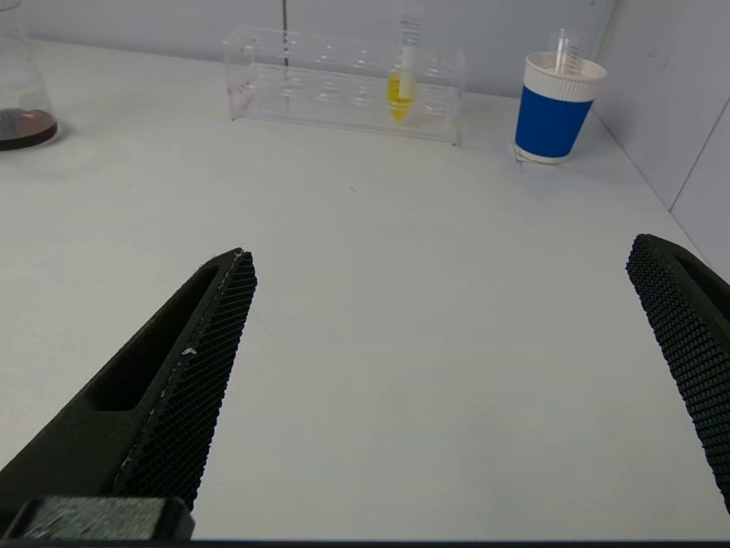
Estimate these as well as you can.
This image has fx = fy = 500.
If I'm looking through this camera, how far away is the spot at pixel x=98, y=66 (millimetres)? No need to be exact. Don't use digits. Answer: six hundred eleven millimetres
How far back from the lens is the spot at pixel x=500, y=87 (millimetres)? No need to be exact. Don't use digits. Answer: six hundred sixty millimetres
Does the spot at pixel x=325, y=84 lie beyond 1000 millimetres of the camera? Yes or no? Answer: no
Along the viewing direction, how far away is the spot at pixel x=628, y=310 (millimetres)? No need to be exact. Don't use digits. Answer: three hundred twenty-six millimetres
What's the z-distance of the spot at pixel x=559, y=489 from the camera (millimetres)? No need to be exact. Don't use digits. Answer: two hundred twenty-three millimetres
